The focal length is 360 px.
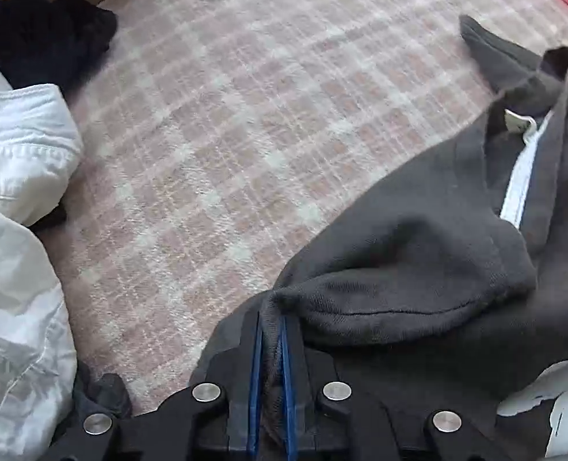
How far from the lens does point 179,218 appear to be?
0.703ft

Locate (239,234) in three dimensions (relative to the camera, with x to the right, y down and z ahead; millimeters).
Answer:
(-26, 3, 208)

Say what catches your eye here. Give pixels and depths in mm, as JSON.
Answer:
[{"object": "dark grey T-shirt", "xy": [450, 253], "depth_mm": 113}]

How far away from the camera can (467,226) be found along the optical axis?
11.6 cm

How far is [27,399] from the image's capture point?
0.449 ft

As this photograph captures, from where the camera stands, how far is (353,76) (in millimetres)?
229

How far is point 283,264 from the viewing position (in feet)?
0.657

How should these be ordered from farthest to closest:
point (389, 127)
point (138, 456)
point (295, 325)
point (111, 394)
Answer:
1. point (389, 127)
2. point (111, 394)
3. point (295, 325)
4. point (138, 456)

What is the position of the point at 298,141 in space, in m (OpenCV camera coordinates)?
(0.009, -0.056, 0.220)

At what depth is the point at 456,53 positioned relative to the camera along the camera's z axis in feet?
0.750

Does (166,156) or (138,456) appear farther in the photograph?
(166,156)

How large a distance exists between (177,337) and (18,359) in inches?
3.72

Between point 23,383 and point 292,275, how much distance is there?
15.4cm

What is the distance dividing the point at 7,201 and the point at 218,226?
127mm

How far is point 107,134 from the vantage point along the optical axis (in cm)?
23.9

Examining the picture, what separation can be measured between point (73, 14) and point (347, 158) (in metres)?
0.292

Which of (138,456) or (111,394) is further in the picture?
(111,394)

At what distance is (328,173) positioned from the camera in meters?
0.212
